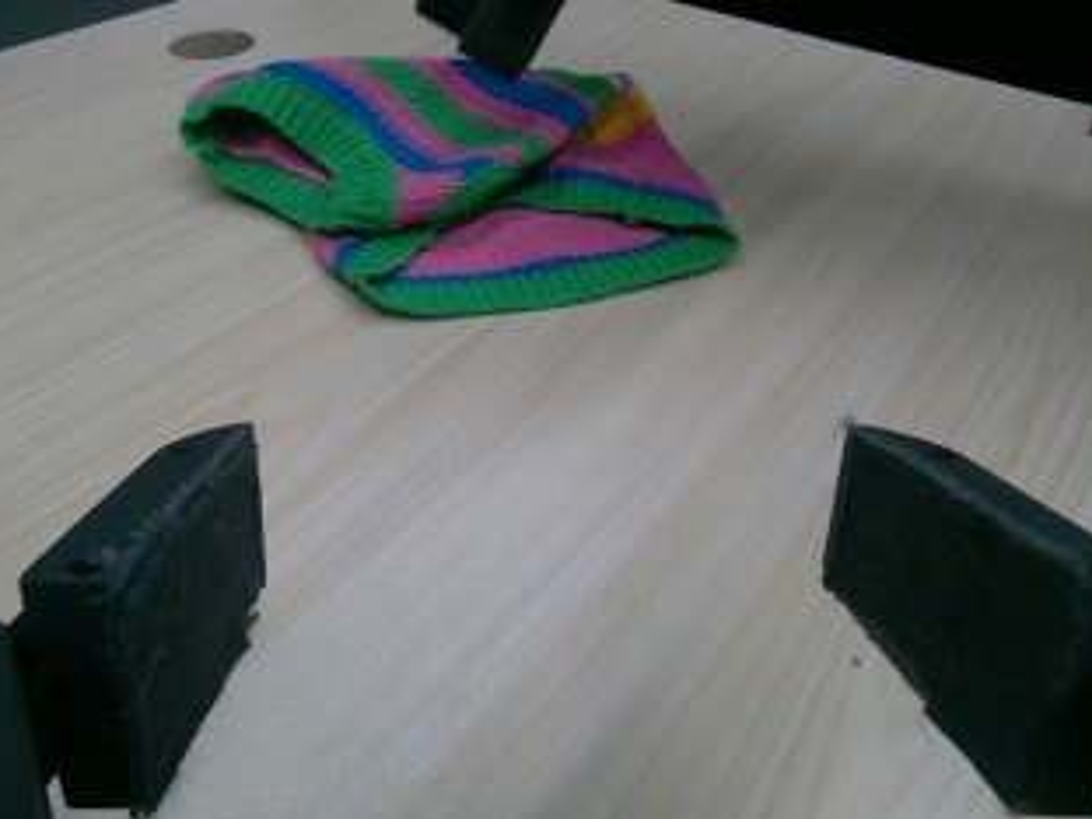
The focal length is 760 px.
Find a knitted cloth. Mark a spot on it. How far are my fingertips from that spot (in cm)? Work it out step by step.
Where the fingertips would meet: pixel (544, 470), depth: about 11.4 cm
Knitted cloth: pixel (491, 194), depth: about 29.9 cm
Ahead = object depth - fingertip depth = 29.9 - 11.4 = 18.5 cm
Right of the fingertips: about -0.5 cm
Down from the fingertips: about -9.7 cm
Total distance = sqrt(ahead^2 + right^2 + down^2) = sqrt(18.5^2 + (-0.5)^2 + (-9.7)^2) = 20.9 cm
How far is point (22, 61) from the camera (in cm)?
43.3
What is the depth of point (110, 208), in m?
0.321
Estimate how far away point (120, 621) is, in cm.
6.2
